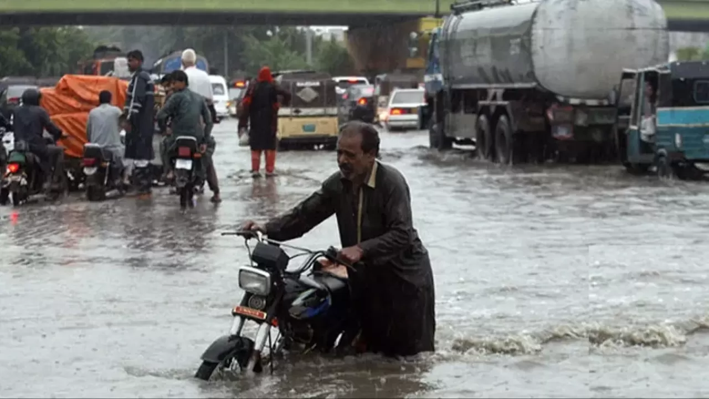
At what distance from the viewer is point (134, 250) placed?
13.9 metres

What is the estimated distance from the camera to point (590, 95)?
27.4 meters

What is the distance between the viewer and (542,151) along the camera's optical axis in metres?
28.6

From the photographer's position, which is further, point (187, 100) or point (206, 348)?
point (187, 100)

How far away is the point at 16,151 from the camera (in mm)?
18953

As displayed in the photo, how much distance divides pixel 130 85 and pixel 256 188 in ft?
9.05

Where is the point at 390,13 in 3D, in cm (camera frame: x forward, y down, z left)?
(7962, -952, -185)

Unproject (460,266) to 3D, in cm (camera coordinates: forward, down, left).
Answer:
(1273, 55, -87)

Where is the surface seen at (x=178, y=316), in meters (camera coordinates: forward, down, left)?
(10.24, 0.77, 1.16)

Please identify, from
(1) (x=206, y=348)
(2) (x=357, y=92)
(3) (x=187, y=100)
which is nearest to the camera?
(1) (x=206, y=348)

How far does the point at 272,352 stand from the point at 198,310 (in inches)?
100

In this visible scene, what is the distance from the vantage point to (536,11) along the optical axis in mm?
27766

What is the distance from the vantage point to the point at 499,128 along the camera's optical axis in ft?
95.4

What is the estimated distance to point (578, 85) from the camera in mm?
27406

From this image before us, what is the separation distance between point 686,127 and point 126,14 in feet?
188

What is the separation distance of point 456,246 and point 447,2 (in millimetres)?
66578

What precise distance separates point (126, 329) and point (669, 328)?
132 inches

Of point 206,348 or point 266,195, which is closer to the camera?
point 206,348

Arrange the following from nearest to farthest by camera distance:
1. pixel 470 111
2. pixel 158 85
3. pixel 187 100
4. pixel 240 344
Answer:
1. pixel 240 344
2. pixel 187 100
3. pixel 158 85
4. pixel 470 111

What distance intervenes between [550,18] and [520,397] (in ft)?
67.4

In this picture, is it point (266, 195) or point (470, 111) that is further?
point (470, 111)

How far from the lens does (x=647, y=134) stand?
23531 millimetres

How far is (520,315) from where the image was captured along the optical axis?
10.3m
